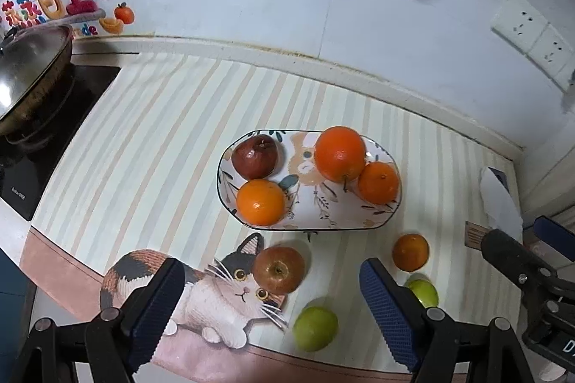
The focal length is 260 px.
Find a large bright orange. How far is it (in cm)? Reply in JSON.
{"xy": [340, 147], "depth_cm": 32.8}
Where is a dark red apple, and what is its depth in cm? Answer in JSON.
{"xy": [279, 265], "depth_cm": 28.3}
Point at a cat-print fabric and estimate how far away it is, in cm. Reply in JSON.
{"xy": [220, 300], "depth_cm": 31.8}
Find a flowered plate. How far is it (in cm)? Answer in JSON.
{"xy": [319, 204], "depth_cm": 36.9}
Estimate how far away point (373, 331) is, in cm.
30.3
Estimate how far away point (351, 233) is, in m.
0.361
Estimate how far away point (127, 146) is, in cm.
40.6
